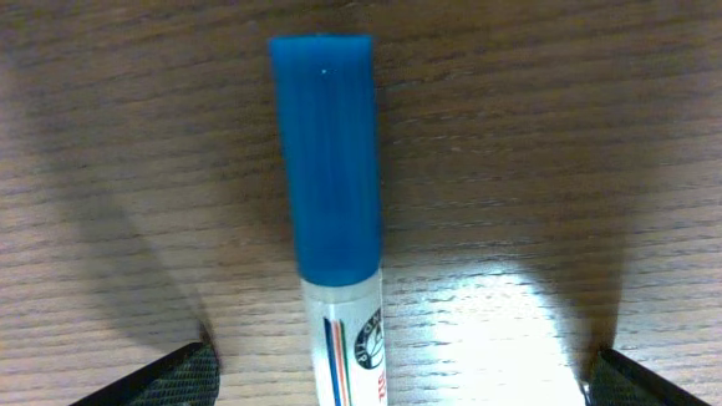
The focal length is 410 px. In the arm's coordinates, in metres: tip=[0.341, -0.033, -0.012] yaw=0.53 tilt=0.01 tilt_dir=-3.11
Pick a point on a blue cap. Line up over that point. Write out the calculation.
Blue cap: pixel (330, 168)
Spot straight below the gripper: (397, 367)
Error right in the image ≈ -0.010 m
Error up in the image ≈ 0.052 m
Image right, in the arm's axes = (cos(yaw), sin(yaw)) = (cos(0.53), sin(0.53)) = (0.863, 0.506)
Image up, in the arm's axes = (-sin(yaw), cos(yaw)) = (-0.506, 0.863)
Move = error right * image right + error up * image up = -0.010 * (0.863, 0.506) + 0.052 * (-0.506, 0.863) = (-0.035, 0.040) m
Goal = tip + move = (0.341, -0.033) + (-0.035, 0.040) = (0.306, 0.007) m
Length of the move = sqrt((-0.035)^2 + 0.040^2) = 0.053 m
Already lined up (within 0.02 m)? 0.053 >= 0.02, so no
